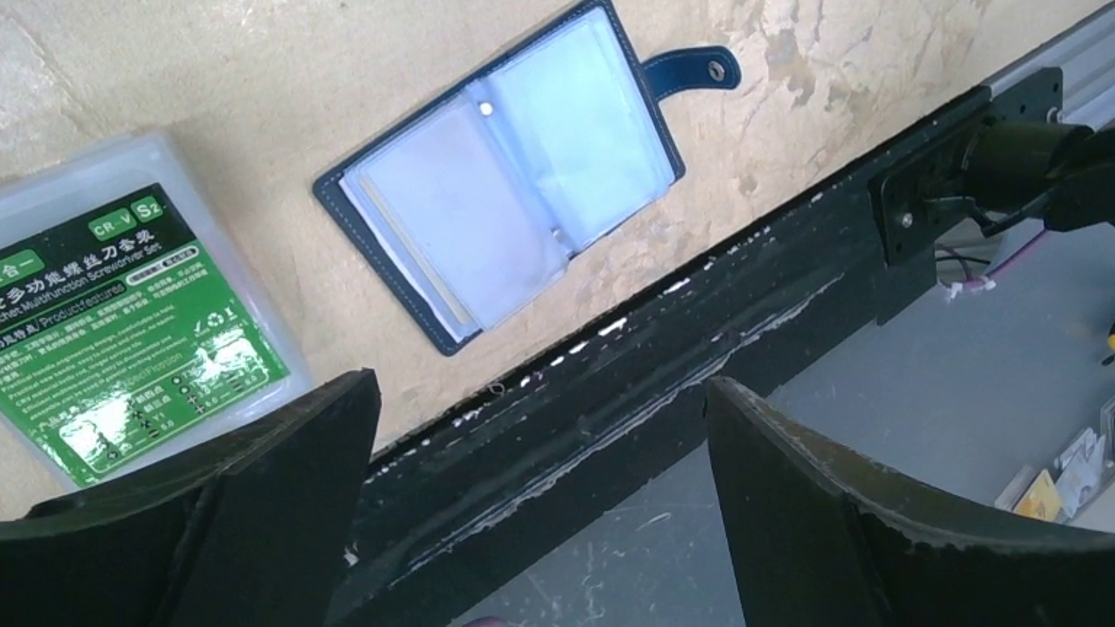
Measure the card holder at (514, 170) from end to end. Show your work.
Real size: about 18.2 cm
Opposite edges: (379, 273), (684, 49)
Size in the image = sqrt((684 - 379)^2 + (273 - 49)^2) = 378 px
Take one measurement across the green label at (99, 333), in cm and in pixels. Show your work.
Real size: about 7.9 cm
Opposite edges: (43, 233), (161, 443)
Size in the image = sqrt((161 - 43)^2 + (443 - 233)^2) = 241 px
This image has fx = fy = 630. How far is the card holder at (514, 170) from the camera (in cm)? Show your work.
Distance = focal length * real size / size in the image = 630 * 18.2 / 378 = 30.3 cm
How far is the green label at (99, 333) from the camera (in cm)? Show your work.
Distance = focal length * real size / size in the image = 630 * 7.9 / 241 = 20.7 cm
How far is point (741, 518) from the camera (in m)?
0.118
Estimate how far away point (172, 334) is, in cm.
20.9
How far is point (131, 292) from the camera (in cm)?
20.0
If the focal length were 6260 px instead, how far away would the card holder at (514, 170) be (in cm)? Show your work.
Distance = focal length * real size / size in the image = 6260 * 18.2 / 378 = 301.4 cm
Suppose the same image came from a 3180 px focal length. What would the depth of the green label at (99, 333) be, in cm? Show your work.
Distance = focal length * real size / size in the image = 3180 * 7.9 / 241 = 104.2 cm
